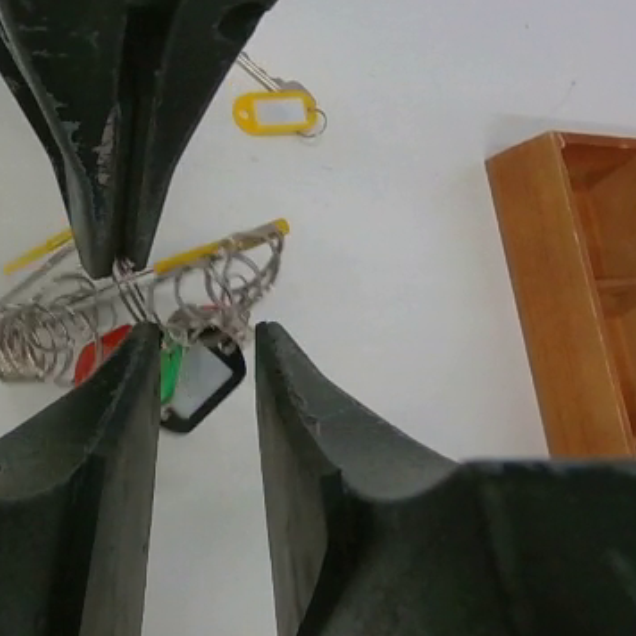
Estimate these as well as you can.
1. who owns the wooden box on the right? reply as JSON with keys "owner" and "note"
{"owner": null, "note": "can't tell ownership from a photo"}
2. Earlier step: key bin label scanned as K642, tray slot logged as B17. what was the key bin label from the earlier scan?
It was K642
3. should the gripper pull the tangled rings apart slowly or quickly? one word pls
Slowly
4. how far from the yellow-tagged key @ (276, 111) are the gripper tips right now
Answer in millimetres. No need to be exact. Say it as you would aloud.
Two hundred thirty-three millimetres
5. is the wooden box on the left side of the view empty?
The wooden box is on the right side of the view, not the left.
